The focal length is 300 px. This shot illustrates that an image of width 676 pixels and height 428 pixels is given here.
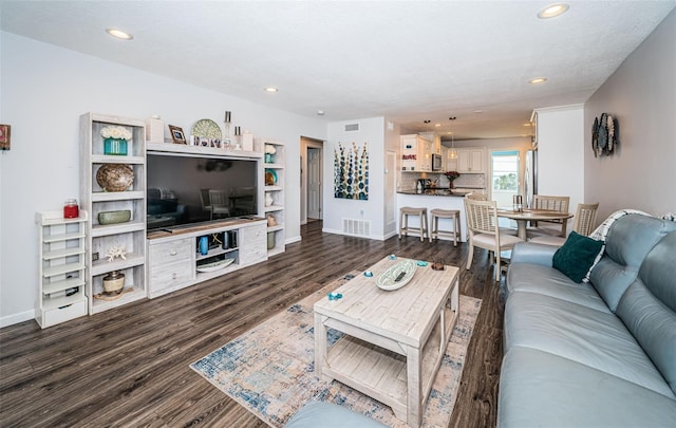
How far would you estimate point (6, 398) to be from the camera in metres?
1.71

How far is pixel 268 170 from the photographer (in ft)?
16.0

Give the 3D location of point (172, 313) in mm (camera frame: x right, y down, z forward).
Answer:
(-1542, 926, 2766)

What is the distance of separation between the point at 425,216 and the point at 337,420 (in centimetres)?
544

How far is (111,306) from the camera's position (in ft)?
9.39

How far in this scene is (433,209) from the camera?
597 centimetres

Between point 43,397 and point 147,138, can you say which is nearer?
point 43,397

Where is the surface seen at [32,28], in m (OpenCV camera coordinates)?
(-2.49, -1.51, 2.41)

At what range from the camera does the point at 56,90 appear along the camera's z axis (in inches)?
108

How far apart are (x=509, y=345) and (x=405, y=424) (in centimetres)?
69

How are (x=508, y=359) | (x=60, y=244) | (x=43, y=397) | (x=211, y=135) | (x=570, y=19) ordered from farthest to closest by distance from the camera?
(x=211, y=135) > (x=60, y=244) > (x=570, y=19) > (x=43, y=397) > (x=508, y=359)

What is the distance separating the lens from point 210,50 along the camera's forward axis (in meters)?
2.81

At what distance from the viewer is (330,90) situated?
407cm

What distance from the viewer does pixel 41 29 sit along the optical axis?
2.43 m

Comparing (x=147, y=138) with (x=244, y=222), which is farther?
(x=244, y=222)

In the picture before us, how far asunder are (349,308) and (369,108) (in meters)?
4.16

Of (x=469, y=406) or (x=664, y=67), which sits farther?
(x=664, y=67)

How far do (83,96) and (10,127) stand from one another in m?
0.67

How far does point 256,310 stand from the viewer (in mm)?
2826

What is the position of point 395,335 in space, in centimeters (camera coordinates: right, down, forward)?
(30, 63, 154)

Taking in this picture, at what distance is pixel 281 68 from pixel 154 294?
278 cm

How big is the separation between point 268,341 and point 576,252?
8.30 ft

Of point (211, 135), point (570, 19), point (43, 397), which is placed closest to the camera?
point (43, 397)
